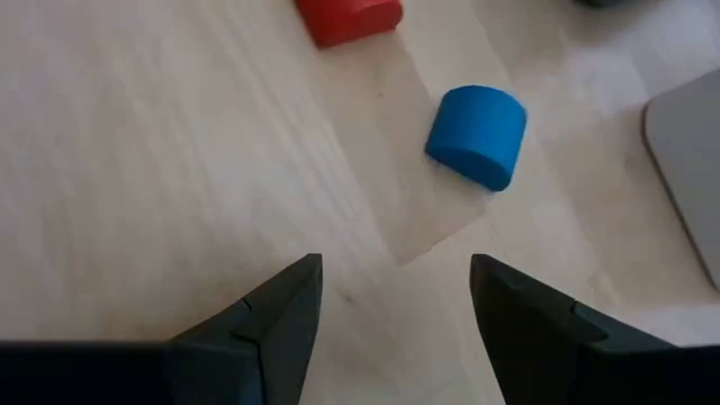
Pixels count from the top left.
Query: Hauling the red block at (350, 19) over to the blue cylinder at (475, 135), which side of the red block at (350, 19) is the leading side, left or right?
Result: right
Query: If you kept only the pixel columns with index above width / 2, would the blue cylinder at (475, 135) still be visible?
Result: yes
